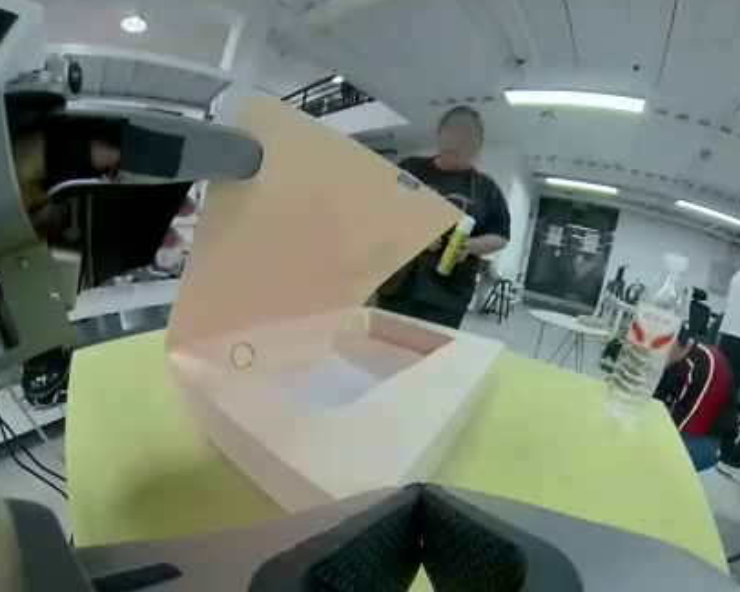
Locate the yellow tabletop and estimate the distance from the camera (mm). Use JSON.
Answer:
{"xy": [573, 439], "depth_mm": 232}

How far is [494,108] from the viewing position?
3.109 metres

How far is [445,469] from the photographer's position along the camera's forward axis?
20.8cm

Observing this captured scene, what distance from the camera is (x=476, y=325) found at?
12.065ft

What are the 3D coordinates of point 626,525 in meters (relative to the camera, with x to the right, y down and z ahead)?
(0.205, 0.182, 0.112)

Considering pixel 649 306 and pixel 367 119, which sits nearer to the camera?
pixel 649 306

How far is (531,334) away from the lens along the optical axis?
11.436 ft

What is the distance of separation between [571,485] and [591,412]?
16.7 cm

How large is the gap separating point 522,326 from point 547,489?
4.202m

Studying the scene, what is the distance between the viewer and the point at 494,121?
3.442 metres

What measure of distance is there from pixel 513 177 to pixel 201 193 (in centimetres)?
425.3

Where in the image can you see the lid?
[301,221]

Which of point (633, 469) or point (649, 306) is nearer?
point (633, 469)

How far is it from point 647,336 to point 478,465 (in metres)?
0.276

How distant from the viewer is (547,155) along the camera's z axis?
3.983 meters

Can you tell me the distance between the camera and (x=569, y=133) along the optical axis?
118.94 inches

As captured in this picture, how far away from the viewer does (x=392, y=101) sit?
126.65 inches

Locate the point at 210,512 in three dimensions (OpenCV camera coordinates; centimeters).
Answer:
(-12.7, 15.0, 15.6)

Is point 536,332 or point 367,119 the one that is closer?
point 536,332
